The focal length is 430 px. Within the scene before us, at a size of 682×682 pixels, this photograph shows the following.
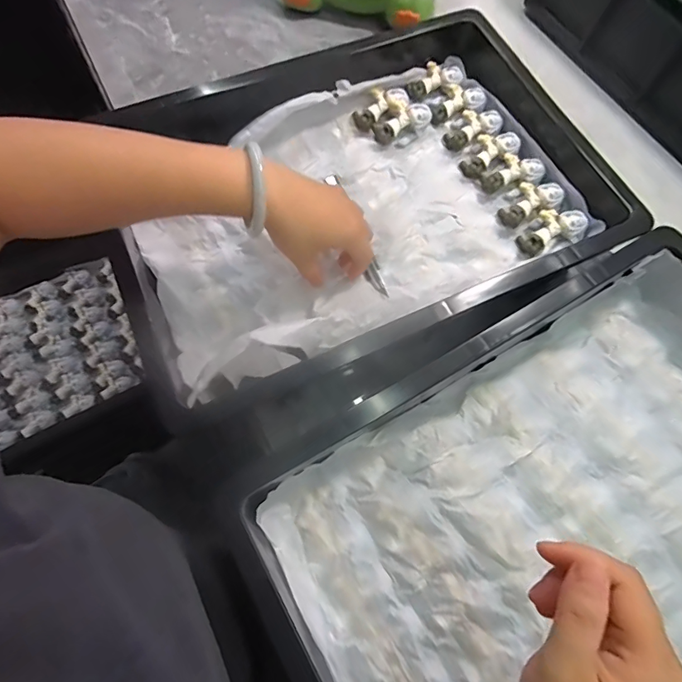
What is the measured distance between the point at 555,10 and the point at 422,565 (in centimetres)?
67.1

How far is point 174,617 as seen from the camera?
0.722 feet

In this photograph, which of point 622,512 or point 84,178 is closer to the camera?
point 84,178

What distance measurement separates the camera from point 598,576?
202 mm

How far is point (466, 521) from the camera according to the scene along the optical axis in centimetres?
34.6

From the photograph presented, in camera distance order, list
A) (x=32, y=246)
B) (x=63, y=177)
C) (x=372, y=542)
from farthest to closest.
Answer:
(x=32, y=246)
(x=372, y=542)
(x=63, y=177)

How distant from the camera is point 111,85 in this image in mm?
510

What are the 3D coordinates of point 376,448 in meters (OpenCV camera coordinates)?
(0.029, 0.087, 0.357)

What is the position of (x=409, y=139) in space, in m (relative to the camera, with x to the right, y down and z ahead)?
(0.074, -0.223, 0.472)

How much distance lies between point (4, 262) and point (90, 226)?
481 millimetres

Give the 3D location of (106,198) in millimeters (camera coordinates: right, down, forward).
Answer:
(-159, -97, 283)

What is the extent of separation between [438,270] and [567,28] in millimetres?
407

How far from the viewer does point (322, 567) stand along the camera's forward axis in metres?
0.330

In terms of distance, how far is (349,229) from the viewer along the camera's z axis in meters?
0.341

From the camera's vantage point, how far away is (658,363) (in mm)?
402

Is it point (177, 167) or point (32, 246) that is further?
point (32, 246)

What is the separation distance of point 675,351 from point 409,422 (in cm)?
25.4

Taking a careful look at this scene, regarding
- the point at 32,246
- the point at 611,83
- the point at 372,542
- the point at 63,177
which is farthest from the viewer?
the point at 32,246

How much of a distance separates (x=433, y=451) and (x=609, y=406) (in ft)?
0.534

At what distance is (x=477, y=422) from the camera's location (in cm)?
37.6

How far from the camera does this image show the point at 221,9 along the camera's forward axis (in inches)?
21.90

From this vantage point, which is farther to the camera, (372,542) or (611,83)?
(611,83)

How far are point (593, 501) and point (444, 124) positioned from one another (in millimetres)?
404
